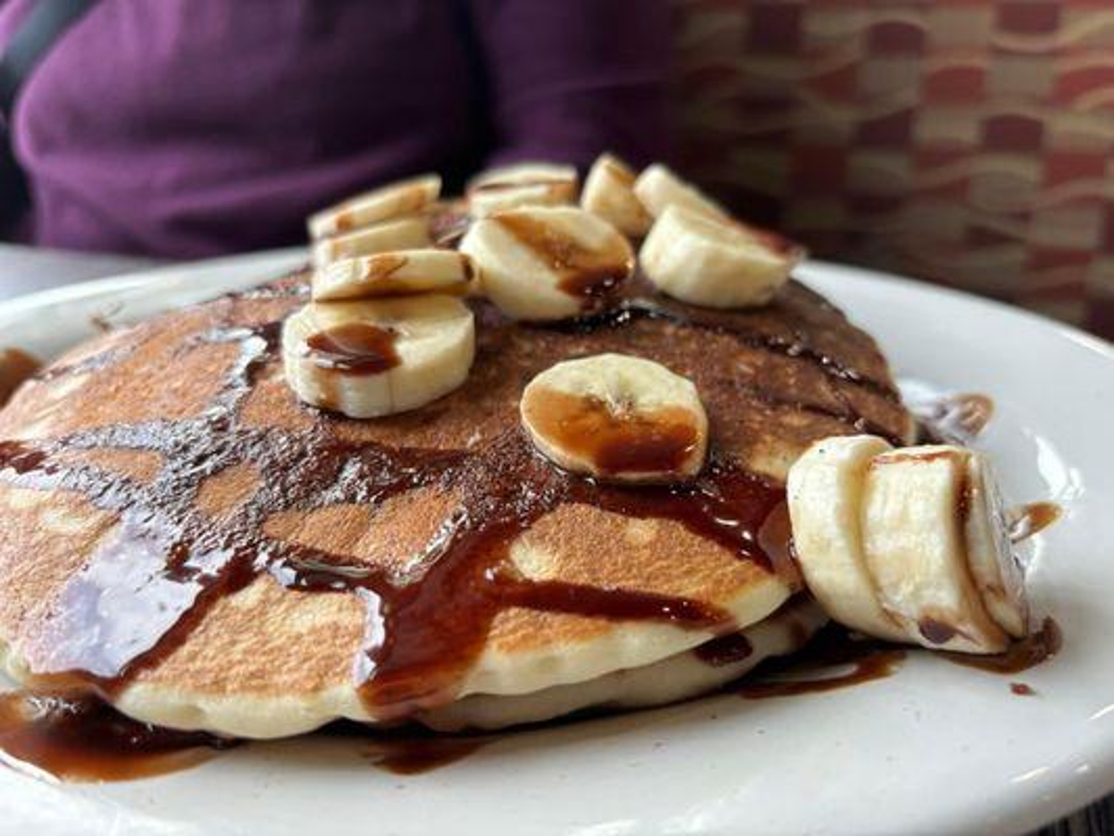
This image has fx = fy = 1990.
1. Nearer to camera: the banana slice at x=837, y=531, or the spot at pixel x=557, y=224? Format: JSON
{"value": "banana slice at x=837, y=531"}
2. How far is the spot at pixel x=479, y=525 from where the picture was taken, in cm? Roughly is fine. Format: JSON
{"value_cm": 32}
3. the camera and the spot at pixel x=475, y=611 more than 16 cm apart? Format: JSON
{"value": true}
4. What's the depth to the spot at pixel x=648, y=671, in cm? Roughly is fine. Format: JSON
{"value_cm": 31}
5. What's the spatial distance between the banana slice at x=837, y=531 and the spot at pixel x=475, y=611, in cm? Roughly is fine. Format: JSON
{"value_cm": 6}
